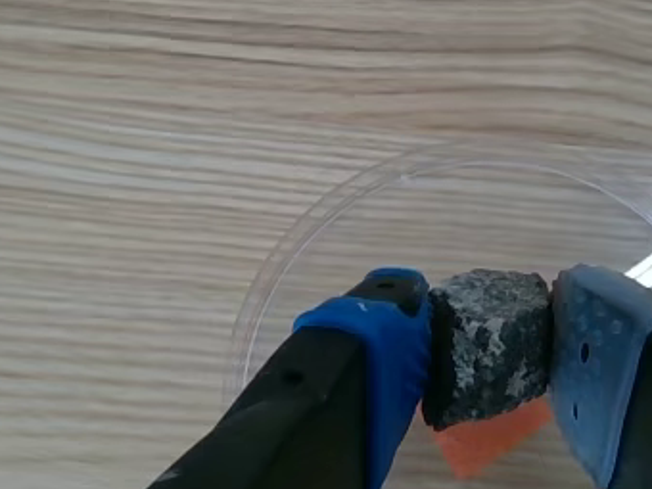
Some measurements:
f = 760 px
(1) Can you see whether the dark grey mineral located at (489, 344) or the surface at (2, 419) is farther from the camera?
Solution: the surface at (2, 419)
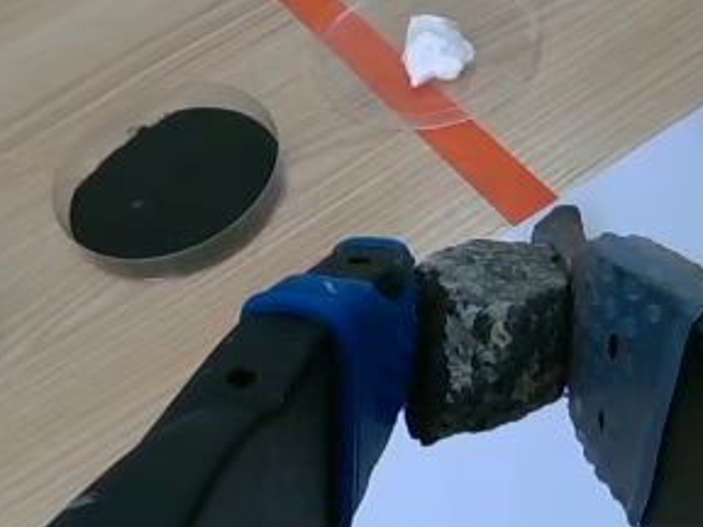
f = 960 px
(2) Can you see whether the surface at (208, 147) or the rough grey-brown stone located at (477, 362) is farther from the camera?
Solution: the surface at (208, 147)
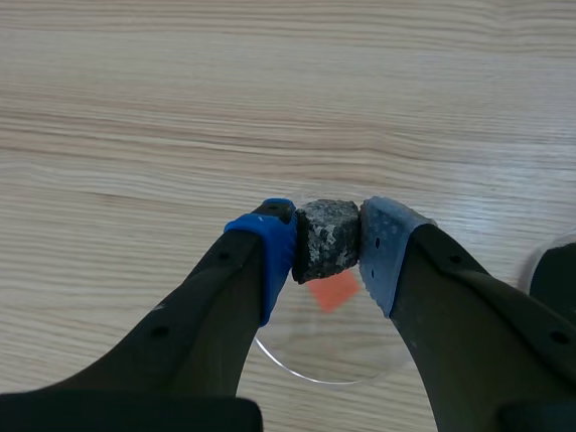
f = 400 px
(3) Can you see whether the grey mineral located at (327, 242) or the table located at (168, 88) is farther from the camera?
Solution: the table
